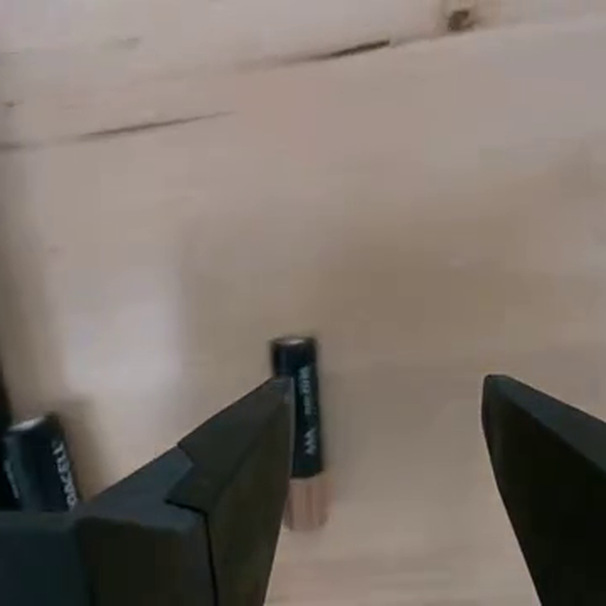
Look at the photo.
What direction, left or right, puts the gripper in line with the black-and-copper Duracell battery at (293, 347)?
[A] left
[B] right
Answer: [A] left
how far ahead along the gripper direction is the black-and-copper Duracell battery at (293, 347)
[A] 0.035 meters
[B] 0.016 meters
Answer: [B] 0.016 meters
